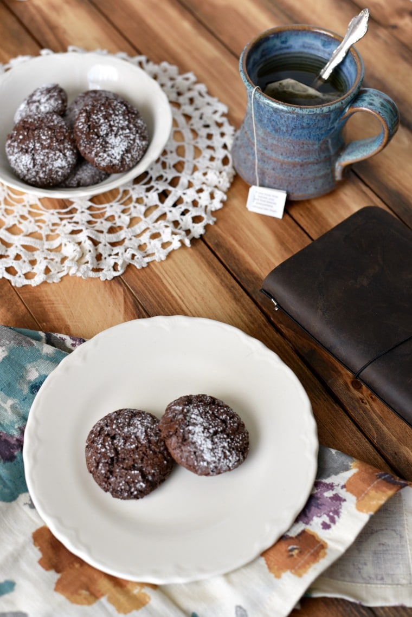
Camera-to-chocolate cookie at [128, 454] range in centimeters?
55.4
Could a parallel gripper set to 3 centimeters close around the chocolate cookie at [128, 454]? Answer yes or no.
No
9 centimeters: is the blue ceramic mug wider than that? Answer yes or no.
Yes
How far does the tea bag string lie from the point of view of this shot in centimeters?
67.8
